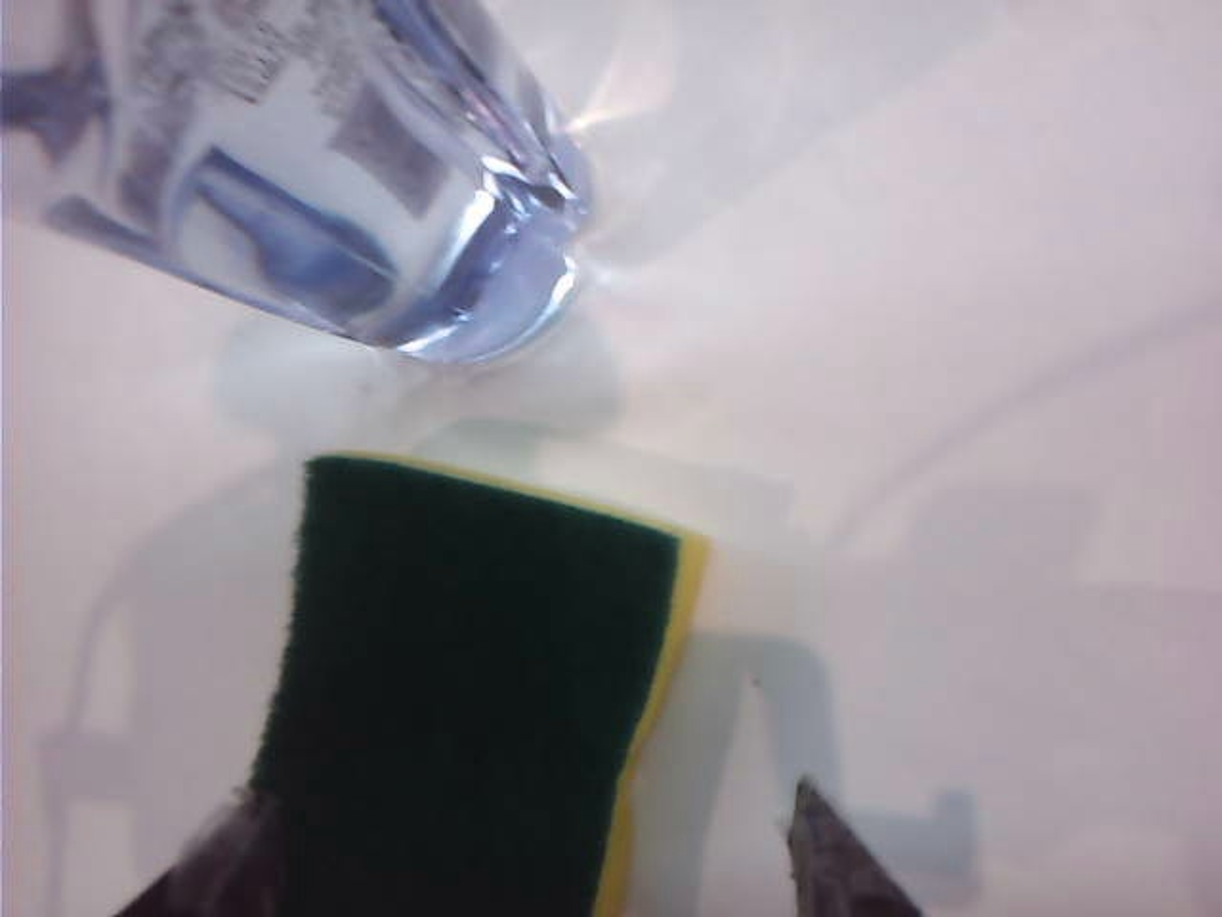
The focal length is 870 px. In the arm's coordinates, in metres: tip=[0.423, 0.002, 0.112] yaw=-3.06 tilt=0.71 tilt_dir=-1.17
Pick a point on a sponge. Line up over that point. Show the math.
Sponge: at (485, 635)
Going straight down, the gripper lands at: (650, 715)
Gap right in the image ~ -0.029 m
Gap up in the image ~ 0.012 m
Image right, in the arm's axes = (cos(yaw), sin(yaw)) = (cos(-3.06), sin(-3.06)) = (-0.997, -0.082)
Image up, in the arm's axes = (-sin(yaw), cos(yaw)) = (0.082, -0.997)
Move = gap right * image right + gap up * image up = -0.029 * (-0.997, -0.082) + 0.012 * (0.082, -0.997) = (0.030, -0.010) m
Target = tip + move = (0.423, 0.002) + (0.030, -0.010) = (0.453, -0.008) m
Distance to move = sqrt(0.030**2 + (-0.010)**2) = 0.032 m
Lined up already (within 0.02 m)? 0.032 >= 0.02, so no
